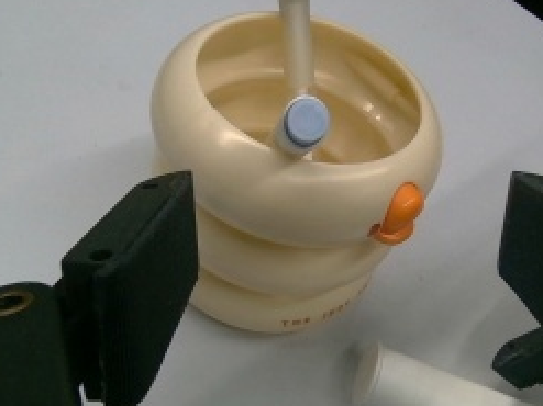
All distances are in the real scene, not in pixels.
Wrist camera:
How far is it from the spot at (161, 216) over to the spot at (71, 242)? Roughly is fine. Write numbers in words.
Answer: fifteen centimetres
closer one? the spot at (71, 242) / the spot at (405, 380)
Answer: the spot at (405, 380)
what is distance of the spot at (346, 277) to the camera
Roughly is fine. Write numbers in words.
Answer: seventeen centimetres
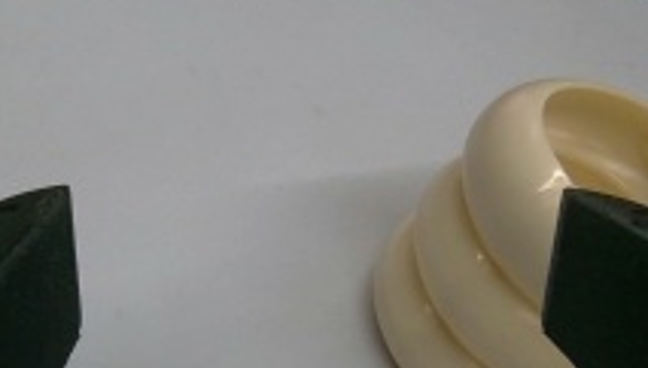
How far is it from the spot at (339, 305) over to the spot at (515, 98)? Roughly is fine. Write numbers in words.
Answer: ten centimetres
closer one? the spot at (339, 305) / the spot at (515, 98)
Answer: the spot at (515, 98)
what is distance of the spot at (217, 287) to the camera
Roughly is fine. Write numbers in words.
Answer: twenty-four centimetres
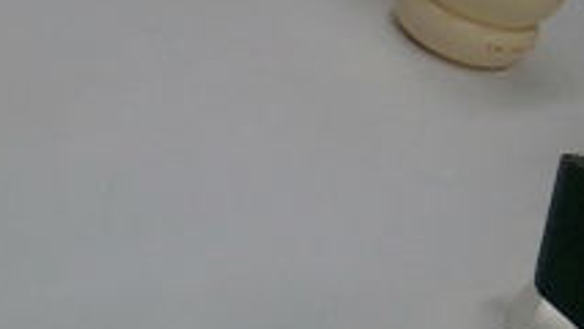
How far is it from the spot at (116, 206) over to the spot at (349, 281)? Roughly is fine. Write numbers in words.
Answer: ten centimetres
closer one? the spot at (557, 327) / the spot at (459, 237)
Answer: the spot at (557, 327)
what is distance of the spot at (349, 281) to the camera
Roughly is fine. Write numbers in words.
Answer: twenty-five centimetres
